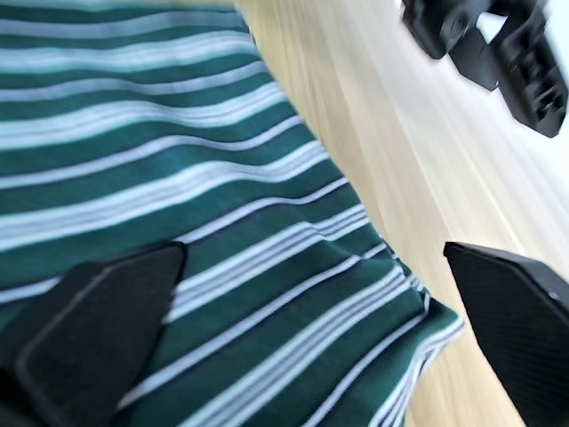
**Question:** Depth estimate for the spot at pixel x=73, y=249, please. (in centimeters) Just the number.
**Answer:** 9.3

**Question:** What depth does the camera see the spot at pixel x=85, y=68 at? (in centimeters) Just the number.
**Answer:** 12.6

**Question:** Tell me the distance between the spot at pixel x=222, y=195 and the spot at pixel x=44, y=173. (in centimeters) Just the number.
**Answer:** 6.5

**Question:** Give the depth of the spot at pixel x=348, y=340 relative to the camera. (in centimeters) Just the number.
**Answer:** 11.4

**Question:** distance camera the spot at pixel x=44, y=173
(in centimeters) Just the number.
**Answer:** 10.0

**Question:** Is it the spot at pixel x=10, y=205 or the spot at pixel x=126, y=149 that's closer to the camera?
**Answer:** spot at pixel x=10, y=205

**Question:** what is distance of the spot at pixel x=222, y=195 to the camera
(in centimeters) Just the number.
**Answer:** 12.0

